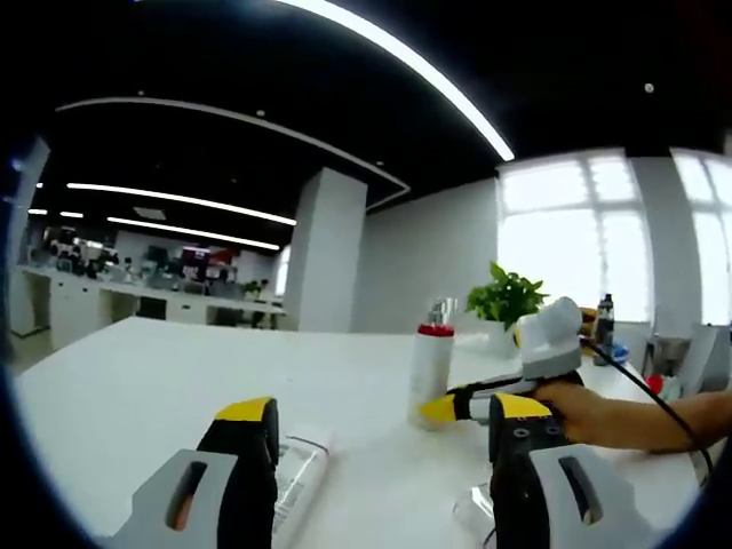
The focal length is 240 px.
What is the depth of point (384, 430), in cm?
25.0
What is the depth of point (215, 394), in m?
0.25
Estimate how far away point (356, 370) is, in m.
0.51
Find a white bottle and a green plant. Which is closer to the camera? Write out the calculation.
White bottle: at (430, 355), depth ~ 26.9 cm
Green plant: at (509, 297), depth ~ 86.3 cm
Depths: 26.9 < 86.3
Answer: white bottle
